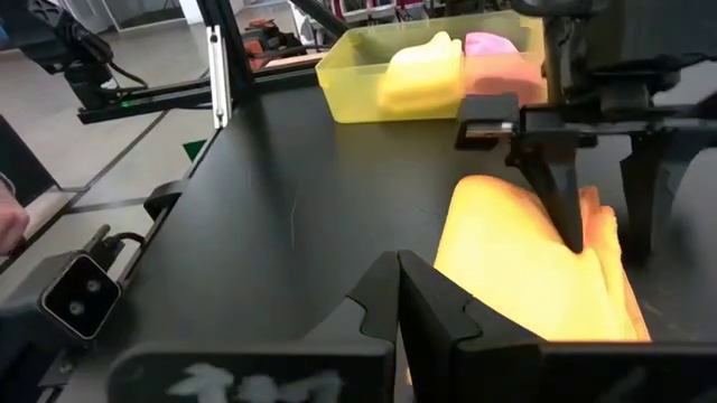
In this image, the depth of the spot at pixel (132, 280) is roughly 27.2 cm.
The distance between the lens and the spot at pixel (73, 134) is 296.2 cm.
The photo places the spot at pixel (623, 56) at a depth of 17.3 cm.
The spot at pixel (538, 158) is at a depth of 22.1 cm.
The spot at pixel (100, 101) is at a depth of 57.9 cm.
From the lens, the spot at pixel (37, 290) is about 20.9 cm away.
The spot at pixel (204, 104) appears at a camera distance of 59.0 cm.
